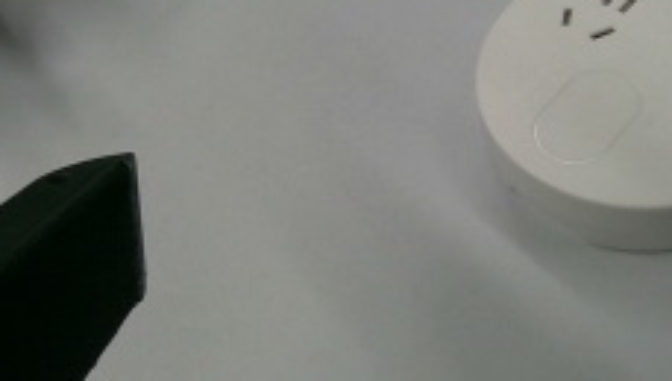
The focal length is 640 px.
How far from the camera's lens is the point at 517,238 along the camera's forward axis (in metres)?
0.203

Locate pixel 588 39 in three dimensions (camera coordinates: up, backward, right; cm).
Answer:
(4.8, -19.4, 8.0)

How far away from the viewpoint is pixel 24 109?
1.063 feet

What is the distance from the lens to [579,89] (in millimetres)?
186

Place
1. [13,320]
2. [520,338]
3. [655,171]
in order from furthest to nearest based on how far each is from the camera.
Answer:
[520,338] → [655,171] → [13,320]

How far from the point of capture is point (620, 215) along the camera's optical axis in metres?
0.170

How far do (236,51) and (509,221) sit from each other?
0.153m

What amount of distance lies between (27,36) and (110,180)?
0.315m

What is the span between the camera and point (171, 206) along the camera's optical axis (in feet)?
0.854

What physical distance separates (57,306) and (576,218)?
0.147m

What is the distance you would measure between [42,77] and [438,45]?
0.679 ft

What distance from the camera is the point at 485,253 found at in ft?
0.670

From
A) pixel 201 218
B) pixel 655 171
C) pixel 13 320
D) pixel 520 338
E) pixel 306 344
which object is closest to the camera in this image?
pixel 13 320

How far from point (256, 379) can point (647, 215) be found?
0.422ft

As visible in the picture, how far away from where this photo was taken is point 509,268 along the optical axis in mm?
199

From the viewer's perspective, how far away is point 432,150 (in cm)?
22.9

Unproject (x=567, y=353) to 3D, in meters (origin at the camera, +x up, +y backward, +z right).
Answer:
(-0.046, -0.181, 0.066)

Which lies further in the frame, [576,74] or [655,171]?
[576,74]

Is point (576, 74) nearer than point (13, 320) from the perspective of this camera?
No

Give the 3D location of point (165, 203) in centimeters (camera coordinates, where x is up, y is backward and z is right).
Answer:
(-0.5, -26.2, -6.7)

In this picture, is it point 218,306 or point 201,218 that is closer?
point 218,306

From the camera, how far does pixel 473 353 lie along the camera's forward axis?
19.1 centimetres

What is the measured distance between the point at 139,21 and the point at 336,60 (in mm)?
122
